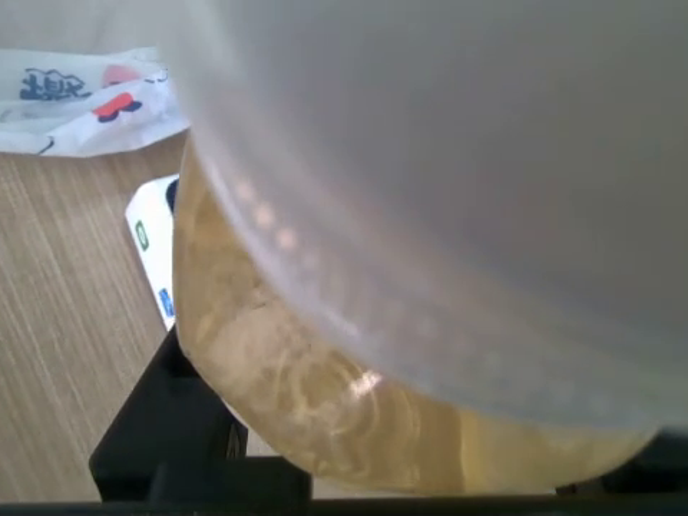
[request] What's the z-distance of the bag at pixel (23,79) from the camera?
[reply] 11.5 inches.
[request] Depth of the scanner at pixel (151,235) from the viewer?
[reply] 10.8 inches.
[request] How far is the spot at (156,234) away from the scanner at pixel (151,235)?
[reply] 0.3 inches.
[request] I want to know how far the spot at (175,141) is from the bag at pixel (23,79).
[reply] 3.8 inches.
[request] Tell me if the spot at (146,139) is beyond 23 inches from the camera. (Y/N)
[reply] N.
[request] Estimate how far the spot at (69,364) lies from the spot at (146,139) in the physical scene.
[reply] 5.6 inches.
